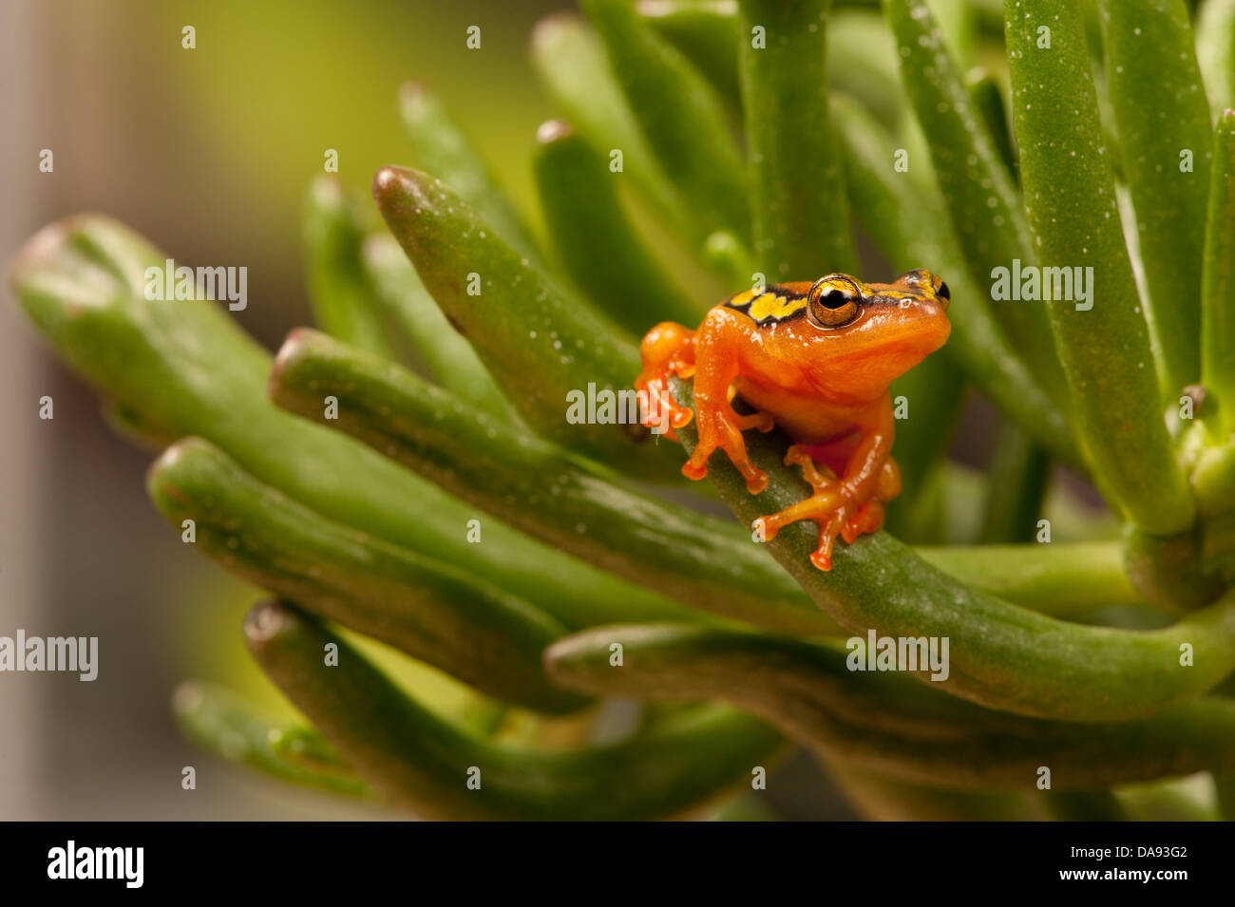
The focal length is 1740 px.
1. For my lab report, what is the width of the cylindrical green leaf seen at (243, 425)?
0.8 cm
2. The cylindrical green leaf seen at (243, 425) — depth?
12.6 cm
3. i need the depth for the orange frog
10.3 cm
